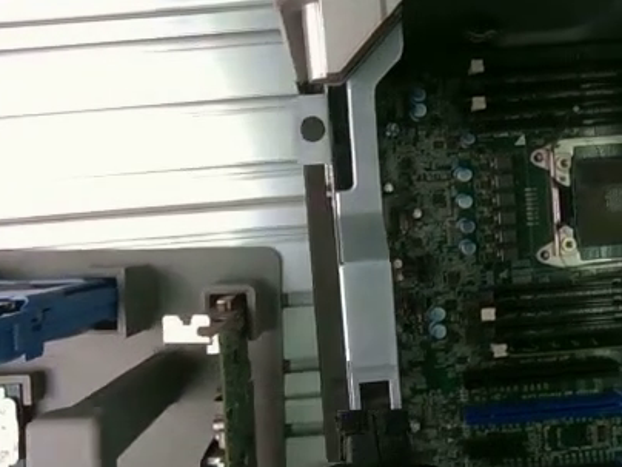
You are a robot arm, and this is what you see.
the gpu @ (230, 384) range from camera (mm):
291
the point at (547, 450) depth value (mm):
343
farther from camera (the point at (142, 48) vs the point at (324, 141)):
point at (142, 48)
